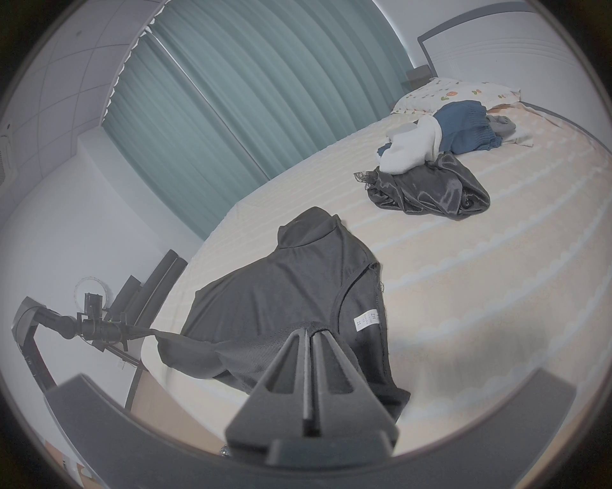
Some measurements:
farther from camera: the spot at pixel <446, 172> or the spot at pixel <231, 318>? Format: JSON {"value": "spot at pixel <231, 318>"}
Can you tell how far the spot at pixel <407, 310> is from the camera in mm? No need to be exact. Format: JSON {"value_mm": 174}
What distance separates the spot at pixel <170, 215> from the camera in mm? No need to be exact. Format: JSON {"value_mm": 2057}
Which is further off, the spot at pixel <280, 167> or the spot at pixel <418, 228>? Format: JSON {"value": "spot at pixel <280, 167>"}
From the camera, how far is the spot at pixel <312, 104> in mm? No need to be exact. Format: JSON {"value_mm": 1095}
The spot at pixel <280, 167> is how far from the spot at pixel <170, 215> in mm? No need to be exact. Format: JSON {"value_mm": 1908}
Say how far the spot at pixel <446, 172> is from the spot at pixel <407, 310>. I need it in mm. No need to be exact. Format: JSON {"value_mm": 235}
